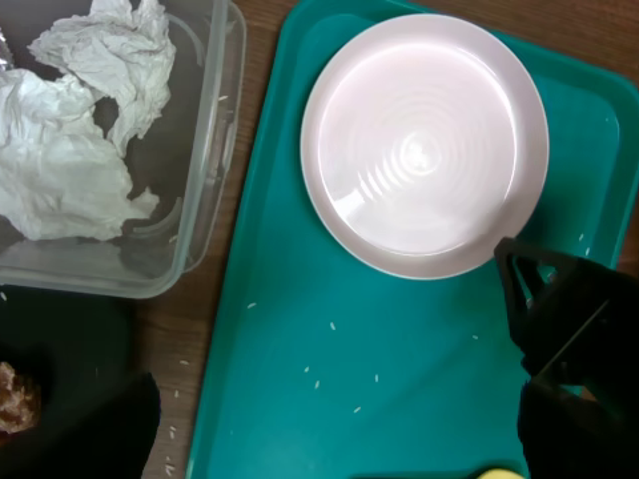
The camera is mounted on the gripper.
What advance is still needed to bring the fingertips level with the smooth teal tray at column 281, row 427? around 16.3 cm
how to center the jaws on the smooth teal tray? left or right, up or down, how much 4.5 cm left, 20.2 cm down
